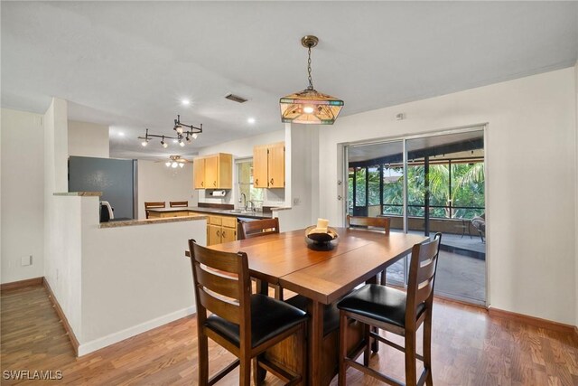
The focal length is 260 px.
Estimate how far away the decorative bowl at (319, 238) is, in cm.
185.9
